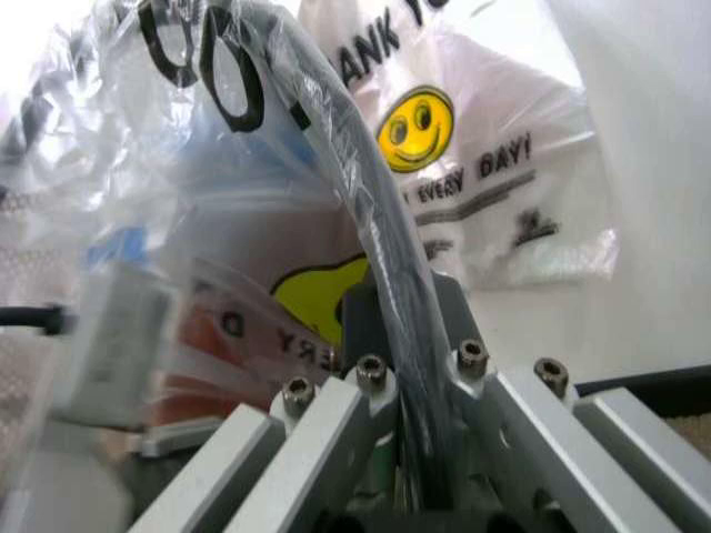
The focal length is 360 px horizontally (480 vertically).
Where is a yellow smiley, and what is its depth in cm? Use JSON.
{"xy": [416, 132], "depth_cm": 40.0}
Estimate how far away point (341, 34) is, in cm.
40.7
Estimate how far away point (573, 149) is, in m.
0.320
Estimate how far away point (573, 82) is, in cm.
30.4
